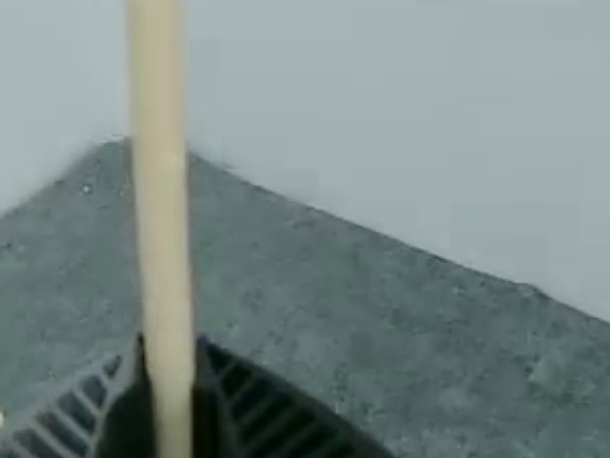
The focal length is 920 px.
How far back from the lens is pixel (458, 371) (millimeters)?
585 mm.
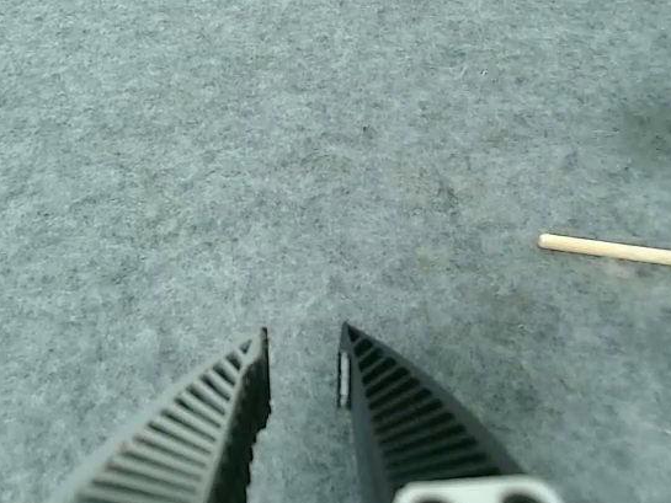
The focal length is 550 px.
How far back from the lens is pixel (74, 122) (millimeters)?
253 mm.
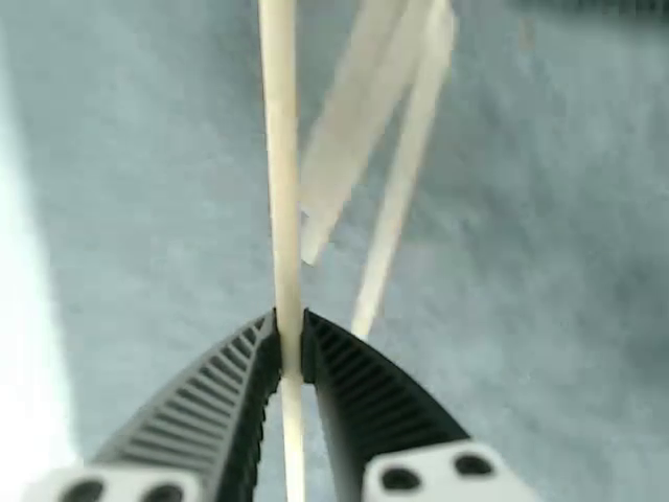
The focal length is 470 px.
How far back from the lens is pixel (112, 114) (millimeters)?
349 mm.
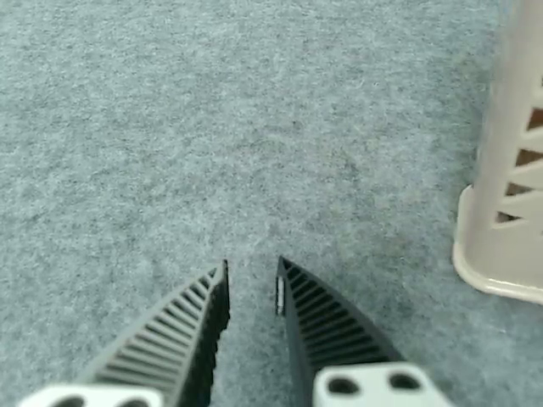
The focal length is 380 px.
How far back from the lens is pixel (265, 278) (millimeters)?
199 mm.
